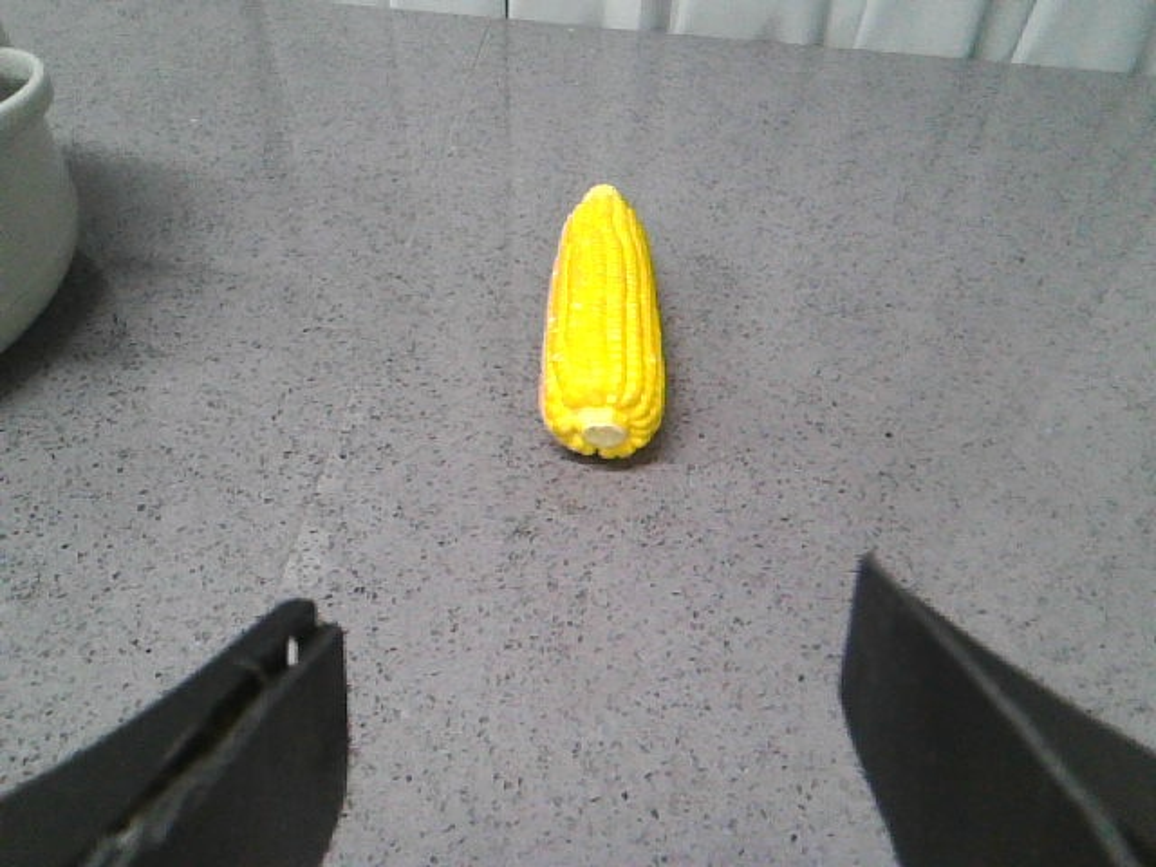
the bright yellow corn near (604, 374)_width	0.048 m.
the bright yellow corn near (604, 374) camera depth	0.346 m.
